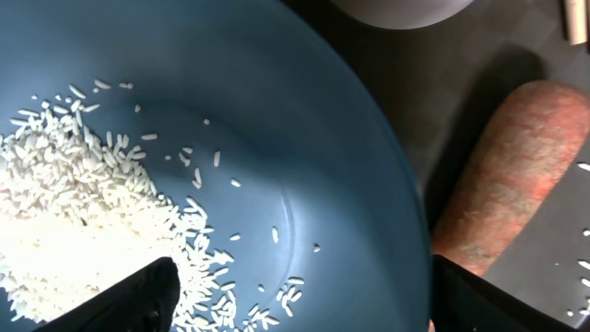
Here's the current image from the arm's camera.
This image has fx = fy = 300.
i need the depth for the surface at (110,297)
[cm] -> Looks like 6.7 centimetres.
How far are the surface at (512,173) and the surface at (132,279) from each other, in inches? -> I get 4.6 inches.
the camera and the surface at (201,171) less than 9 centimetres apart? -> no
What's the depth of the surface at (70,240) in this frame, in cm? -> 12.9 centimetres, roughly.
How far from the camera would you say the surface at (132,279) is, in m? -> Somewhere near 0.075 metres.
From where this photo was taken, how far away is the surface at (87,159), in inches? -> About 4.8 inches from the camera.
